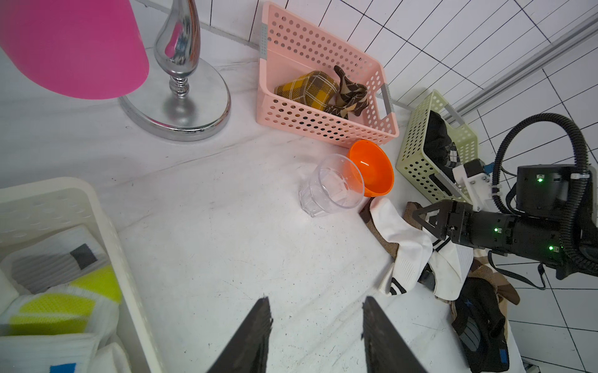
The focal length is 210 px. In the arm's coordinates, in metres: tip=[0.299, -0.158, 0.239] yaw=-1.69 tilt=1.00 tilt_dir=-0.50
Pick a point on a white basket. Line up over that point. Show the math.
White basket: pixel (59, 195)
Spot straight below the gripper: (225, 295)
Offset right in the picture ≈ -0.153 m
Offset up in the picture ≈ 0.074 m
Picture right, in the arm's axes = (cos(yaw), sin(yaw)) = (cos(-1.69), sin(-1.69)) = (-0.119, -0.993)
Picture up, in the arm's axes = (-sin(yaw), cos(yaw)) = (0.993, -0.119)
Move = offset right * picture right + offset up * picture up = -0.153 * (-0.119, -0.993) + 0.074 * (0.993, -0.119) = (0.092, 0.143) m
Goal = tip + move = (0.299, -0.158) + (0.092, 0.143) = (0.391, -0.015) m
Length of the move = sqrt(0.092^2 + 0.143^2) = 0.170 m
Already lined up (within 0.02 m)? 0.170 >= 0.02, so no
